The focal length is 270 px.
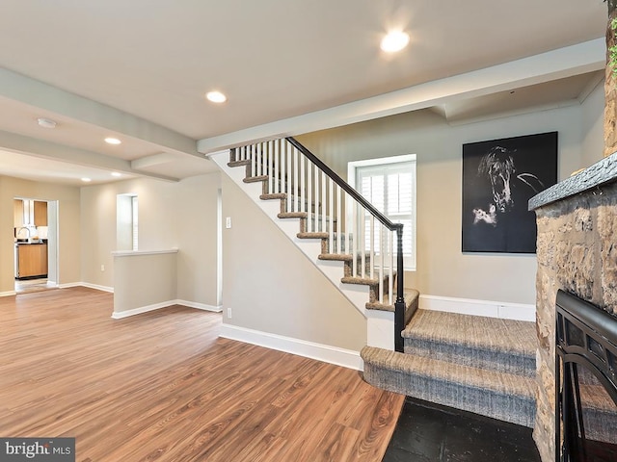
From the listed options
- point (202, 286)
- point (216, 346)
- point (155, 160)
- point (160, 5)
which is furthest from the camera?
point (202, 286)

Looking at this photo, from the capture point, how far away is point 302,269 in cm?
302

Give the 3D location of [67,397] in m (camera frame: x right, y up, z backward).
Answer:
(-1.94, -1.34, -2.19)

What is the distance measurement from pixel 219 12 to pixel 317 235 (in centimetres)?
196

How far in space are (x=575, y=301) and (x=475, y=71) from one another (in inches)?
66.6

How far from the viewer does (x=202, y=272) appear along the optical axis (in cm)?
491

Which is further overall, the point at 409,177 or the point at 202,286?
the point at 202,286

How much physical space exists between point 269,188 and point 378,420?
2.45 meters

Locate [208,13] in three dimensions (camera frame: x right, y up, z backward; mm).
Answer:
(-533, 1162, -1452)

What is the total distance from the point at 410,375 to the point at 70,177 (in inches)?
281

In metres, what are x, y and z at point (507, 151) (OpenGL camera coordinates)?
(2.09, 0.84, -2.86)

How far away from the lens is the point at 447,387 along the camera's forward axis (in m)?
2.09

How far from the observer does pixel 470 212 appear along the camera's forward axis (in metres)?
3.01

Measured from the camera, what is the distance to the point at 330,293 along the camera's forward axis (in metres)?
2.88

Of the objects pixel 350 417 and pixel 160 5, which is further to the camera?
pixel 350 417

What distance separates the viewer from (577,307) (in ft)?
3.47

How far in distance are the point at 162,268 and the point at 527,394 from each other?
17.2 feet

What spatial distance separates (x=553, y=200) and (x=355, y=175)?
2563 millimetres

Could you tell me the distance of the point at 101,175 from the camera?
5492 mm

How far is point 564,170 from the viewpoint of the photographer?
2.68m

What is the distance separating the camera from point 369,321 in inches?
103

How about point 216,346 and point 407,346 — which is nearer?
point 407,346

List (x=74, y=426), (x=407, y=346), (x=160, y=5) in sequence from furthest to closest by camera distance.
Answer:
1. (x=407, y=346)
2. (x=74, y=426)
3. (x=160, y=5)
